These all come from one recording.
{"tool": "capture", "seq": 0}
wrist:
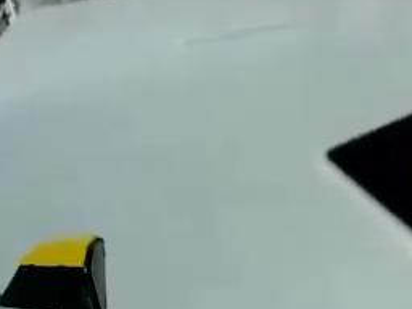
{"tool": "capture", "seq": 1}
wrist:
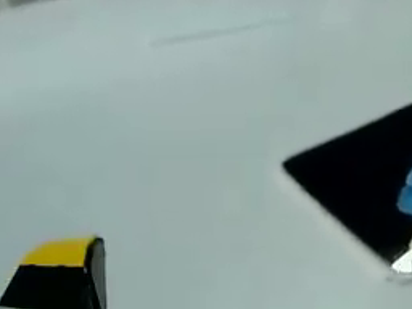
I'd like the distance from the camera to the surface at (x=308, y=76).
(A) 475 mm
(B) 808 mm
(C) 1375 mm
A
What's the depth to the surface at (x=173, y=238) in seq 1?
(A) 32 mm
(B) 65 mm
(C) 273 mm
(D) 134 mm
C
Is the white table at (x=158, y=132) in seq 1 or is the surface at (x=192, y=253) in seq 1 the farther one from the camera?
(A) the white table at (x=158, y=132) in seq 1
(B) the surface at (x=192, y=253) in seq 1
A
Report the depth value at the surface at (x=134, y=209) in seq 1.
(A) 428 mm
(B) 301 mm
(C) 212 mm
B
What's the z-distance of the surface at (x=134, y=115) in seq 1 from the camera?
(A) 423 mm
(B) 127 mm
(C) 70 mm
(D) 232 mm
A
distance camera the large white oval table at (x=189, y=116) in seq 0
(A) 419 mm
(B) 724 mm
A
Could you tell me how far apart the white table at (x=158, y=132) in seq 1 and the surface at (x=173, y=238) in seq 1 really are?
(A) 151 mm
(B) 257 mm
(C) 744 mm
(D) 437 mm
A
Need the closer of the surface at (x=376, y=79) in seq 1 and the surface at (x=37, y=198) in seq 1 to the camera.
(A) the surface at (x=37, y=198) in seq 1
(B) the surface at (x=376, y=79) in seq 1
A
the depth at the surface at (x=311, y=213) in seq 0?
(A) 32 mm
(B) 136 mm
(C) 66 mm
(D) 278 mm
D
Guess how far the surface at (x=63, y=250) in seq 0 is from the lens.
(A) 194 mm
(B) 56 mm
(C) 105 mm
C
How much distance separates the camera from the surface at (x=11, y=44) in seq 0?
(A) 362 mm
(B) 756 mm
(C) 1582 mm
B
